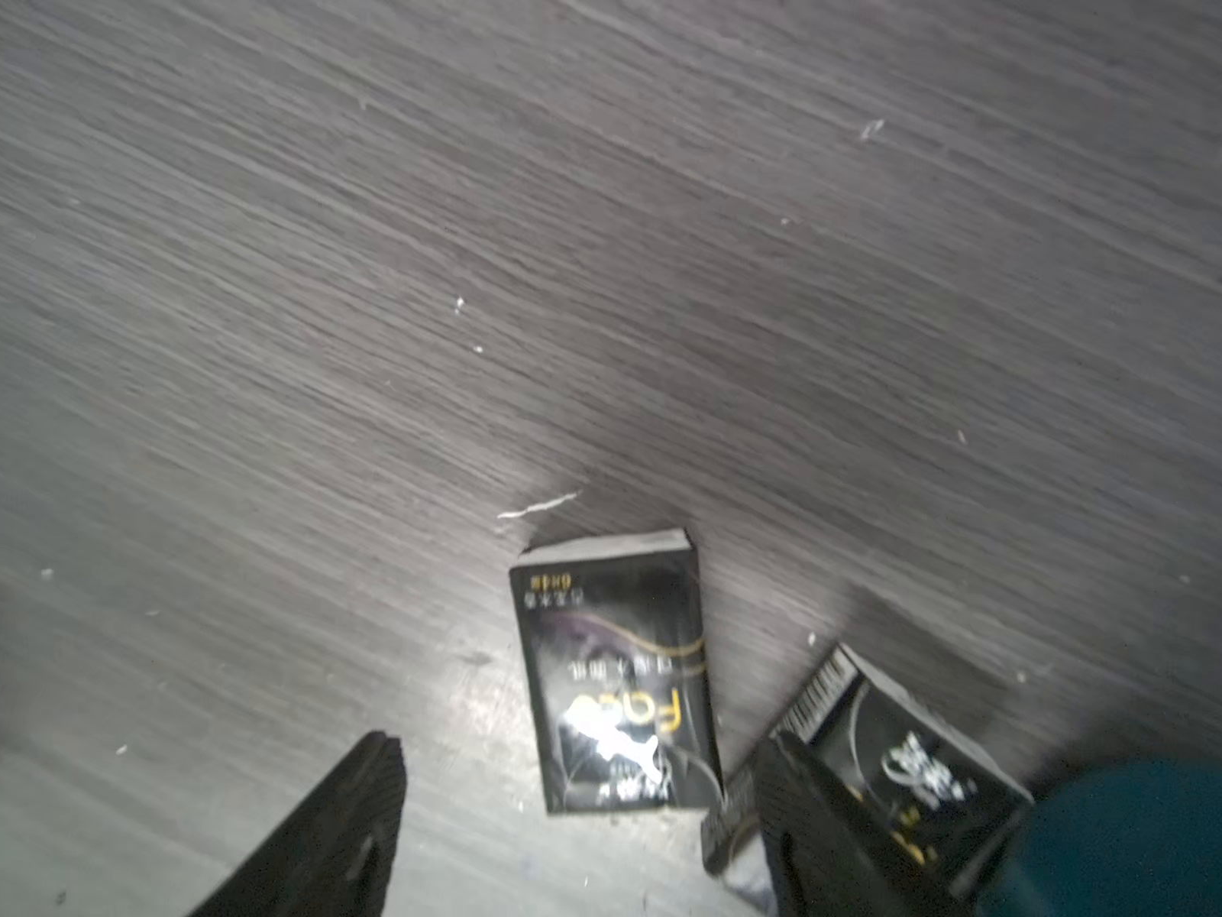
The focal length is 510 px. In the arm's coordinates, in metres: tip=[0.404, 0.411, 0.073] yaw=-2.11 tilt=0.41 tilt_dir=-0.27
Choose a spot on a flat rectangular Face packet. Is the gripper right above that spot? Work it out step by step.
Flat rectangular Face packet: at (616, 675)
Where the gripper would land: (609, 673)
Offset right in the image ≈ 0.001 m
Offset up in the image ≈ 0.000 m
Image right, in the arm's axes = (cos(yaw), sin(yaw)) = (cos(-2.11), sin(-2.11)) = (-0.513, -0.858)
Image up, in the arm's axes = (-sin(yaw), cos(yaw)) = (0.858, -0.513)
Move = offset right × image right + offset up × image up = 0.001 × (-0.513, -0.858) + 0.000 × (0.858, -0.513) = (-0.001, -0.001) m
Target = tip + move = (0.404, 0.411) + (-0.001, -0.001) = (0.403, 0.410) m
Length of the move = √((-0.001)² + (-0.001)²) = 0.001 m
Lined up (within 0.02 m)? 0.001 < 0.02, so yes
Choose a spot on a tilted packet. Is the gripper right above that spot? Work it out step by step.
Tilted packet: at (891, 763)
Where the gripper would land: (609, 673)
Offset right in the image ≈ 0.068 m
Offset up in the image ≈ -0.018 m
Image right, in the arm's axes = (cos(yaw), sin(yaw)) = (cos(-2.11), sin(-2.11)) = (-0.513, -0.858)
Image up, in the arm's axes = (-sin(yaw), cos(yaw)) = (0.858, -0.513)
Move = offset right × image right + offset up × image up = 0.068 × (-0.513, -0.858) + (-0.018) × (0.858, -0.513) = (-0.050, -0.049) m
Target = tip + move = (0.404, 0.411) + (-0.050, -0.049) = (0.354, 0.362) m
Length of the move = √((-0.050)² + (-0.049)²) = 0.070 m
Lined up (within 0.02 m)? 0.070 ≥ 0.02, so no
